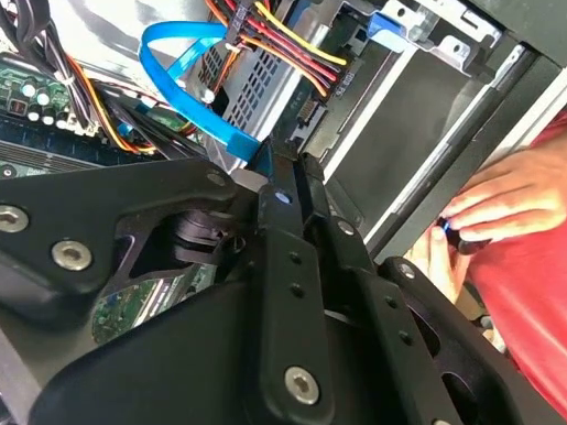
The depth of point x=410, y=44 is 0.19 metres.
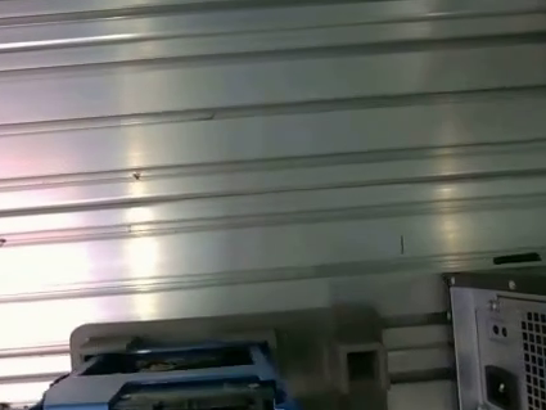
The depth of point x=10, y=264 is 0.34 metres.
